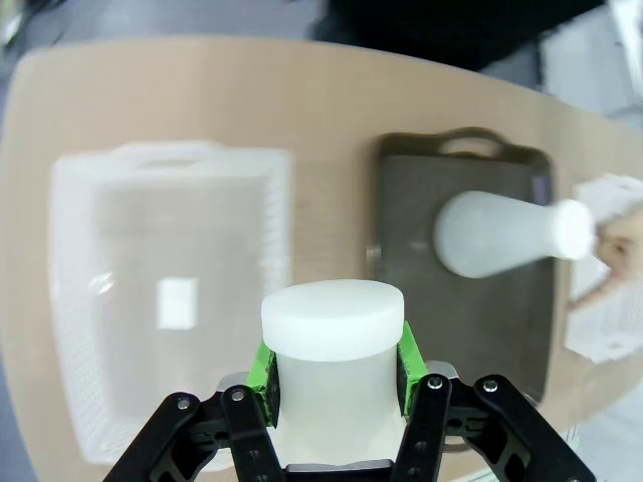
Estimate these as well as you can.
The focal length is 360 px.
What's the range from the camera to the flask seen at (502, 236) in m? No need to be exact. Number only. 0.32
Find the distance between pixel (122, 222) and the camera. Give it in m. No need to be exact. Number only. 0.34
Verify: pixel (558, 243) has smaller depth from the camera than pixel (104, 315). yes
